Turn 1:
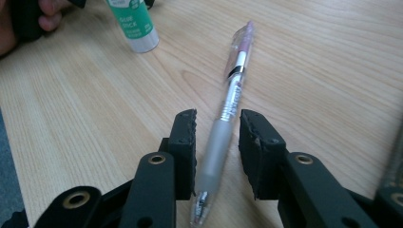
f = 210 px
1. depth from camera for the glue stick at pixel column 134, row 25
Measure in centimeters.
15.6 cm
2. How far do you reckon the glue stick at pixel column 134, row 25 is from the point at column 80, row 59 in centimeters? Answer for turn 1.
7.0 cm
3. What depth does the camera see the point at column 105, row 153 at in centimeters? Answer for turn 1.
12.7 cm
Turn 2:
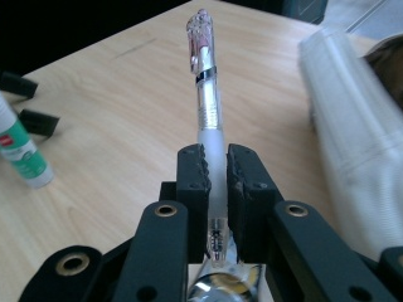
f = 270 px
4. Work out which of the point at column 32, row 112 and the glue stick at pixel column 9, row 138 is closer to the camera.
The glue stick at pixel column 9, row 138
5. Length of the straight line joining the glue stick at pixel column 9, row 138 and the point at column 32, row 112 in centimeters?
7.4 cm
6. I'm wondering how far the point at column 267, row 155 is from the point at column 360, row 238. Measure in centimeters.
14.8 cm
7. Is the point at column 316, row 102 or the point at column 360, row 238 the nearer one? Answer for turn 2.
The point at column 360, row 238
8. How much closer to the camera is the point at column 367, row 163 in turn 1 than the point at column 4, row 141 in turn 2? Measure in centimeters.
10.8 cm
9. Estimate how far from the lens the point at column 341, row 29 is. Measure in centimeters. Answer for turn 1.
15.2 cm
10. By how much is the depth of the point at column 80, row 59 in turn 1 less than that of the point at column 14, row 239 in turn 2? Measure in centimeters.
3.1 cm
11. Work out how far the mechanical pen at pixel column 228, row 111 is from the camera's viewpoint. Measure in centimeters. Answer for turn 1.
10.8 cm
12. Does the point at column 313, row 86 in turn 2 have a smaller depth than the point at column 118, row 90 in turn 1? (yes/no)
No
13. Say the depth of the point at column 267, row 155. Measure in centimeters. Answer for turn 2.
27.1 cm
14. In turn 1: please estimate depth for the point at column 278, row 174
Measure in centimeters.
7.3 cm
